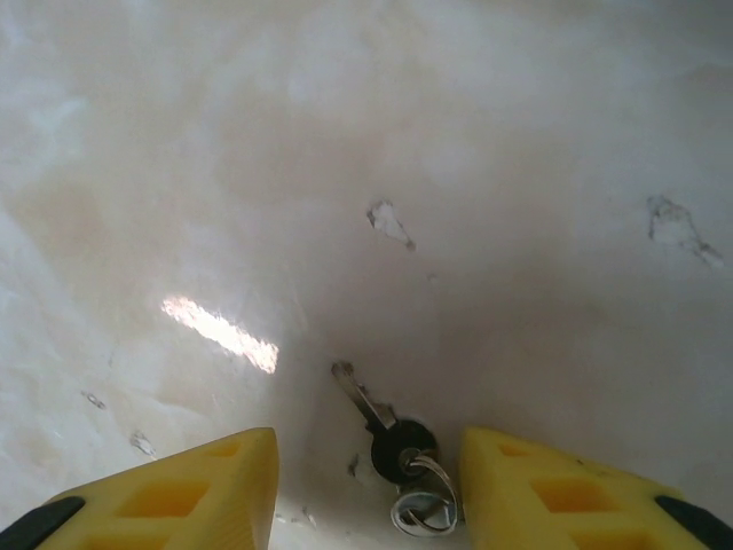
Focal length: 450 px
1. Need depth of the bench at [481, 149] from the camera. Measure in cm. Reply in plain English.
The bench at [481, 149] sits 8.4 centimetres from the camera.
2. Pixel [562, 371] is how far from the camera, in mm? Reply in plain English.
The camera is separated from pixel [562, 371] by 86 millimetres.
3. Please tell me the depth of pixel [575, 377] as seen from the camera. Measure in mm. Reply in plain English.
The z-distance from the camera to pixel [575, 377] is 86 millimetres.
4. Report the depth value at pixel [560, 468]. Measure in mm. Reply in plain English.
From where the picture was taken, pixel [560, 468] is about 72 millimetres away.
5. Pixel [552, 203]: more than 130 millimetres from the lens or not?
no
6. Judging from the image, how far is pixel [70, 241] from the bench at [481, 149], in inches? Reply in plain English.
In the real scene, pixel [70, 241] and the bench at [481, 149] are separated by 3.7 inches, point to point.
